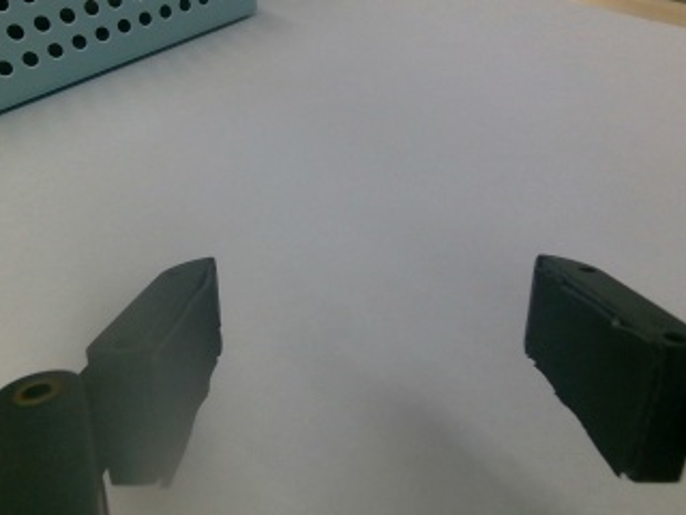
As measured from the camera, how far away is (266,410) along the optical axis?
0.479 ft

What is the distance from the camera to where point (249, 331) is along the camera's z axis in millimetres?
166

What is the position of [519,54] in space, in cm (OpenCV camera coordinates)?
(10.9, -12.5, 28.9)

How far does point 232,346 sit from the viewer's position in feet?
0.531

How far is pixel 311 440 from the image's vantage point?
139mm

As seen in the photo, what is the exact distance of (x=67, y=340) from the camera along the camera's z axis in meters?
0.167

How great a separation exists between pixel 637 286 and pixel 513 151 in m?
0.086

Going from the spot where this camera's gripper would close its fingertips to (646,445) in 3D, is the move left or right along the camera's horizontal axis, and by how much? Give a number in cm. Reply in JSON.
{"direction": "right", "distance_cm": 3.9}

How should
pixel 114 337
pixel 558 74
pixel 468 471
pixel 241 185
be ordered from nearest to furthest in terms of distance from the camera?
pixel 114 337 < pixel 468 471 < pixel 241 185 < pixel 558 74

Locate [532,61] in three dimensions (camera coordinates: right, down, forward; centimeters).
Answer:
(11.5, -11.9, 28.2)

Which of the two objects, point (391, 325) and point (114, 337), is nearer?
point (114, 337)

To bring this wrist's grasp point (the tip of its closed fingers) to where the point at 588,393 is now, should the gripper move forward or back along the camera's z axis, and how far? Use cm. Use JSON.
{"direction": "back", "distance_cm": 3.1}

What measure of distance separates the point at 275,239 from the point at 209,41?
0.208 metres

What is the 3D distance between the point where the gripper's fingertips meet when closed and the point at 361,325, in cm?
5.6

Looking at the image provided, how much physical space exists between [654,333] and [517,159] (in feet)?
0.544

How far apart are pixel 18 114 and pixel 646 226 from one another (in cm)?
33.7

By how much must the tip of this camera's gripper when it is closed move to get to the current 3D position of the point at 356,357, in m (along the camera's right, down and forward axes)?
(-0.002, 0.027, 0.044)

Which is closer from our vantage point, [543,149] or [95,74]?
[543,149]

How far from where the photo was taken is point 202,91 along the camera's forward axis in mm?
281

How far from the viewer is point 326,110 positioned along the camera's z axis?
25.9 cm

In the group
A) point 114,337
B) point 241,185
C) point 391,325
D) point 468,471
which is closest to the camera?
point 114,337

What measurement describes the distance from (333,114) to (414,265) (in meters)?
0.114

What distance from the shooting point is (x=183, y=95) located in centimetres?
28.0

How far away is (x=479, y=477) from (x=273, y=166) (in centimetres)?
16.1

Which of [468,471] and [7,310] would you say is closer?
[468,471]

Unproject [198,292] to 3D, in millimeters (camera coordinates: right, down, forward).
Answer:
(-26, 6, 84)

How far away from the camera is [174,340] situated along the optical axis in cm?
7.2
